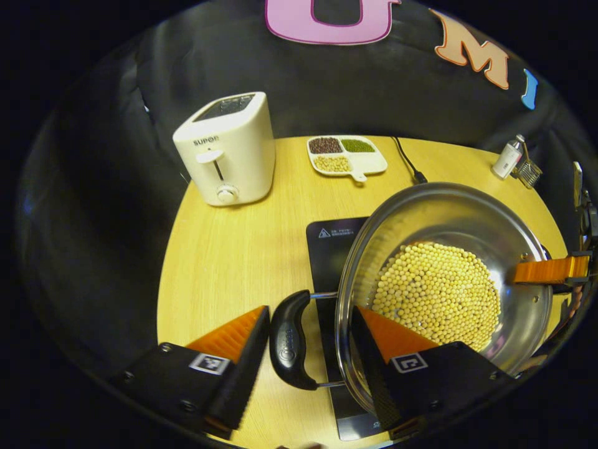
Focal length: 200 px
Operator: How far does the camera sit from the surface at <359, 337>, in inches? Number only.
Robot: 3.8
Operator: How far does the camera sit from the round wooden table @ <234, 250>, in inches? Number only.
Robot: 10.2
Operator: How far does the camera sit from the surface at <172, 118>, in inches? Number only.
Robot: 14.1
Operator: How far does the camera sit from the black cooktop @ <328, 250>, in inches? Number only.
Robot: 7.9
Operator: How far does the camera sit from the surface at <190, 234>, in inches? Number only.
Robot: 11.2
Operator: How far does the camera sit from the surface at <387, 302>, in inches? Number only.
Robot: 5.8
